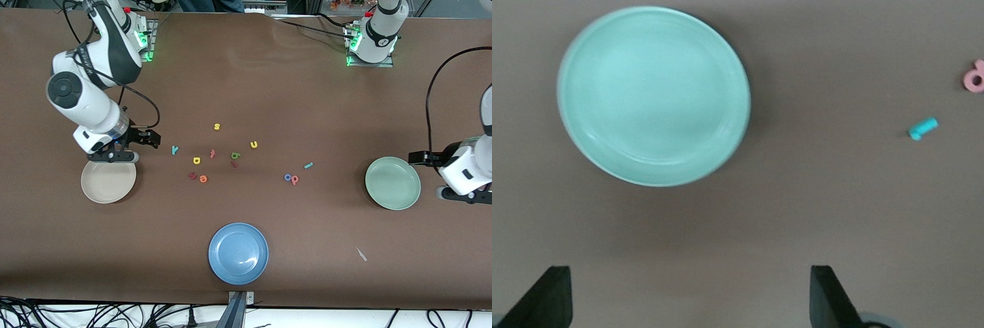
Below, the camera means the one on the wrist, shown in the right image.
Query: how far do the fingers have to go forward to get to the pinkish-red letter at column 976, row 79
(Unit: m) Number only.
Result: 0.283
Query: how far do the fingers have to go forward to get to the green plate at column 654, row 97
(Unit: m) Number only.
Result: 0.283
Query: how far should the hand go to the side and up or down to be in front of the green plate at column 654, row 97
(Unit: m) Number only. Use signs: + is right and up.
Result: [-0.059, 0.064]
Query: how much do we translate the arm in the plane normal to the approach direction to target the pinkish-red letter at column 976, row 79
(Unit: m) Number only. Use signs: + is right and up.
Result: [0.292, 0.084]
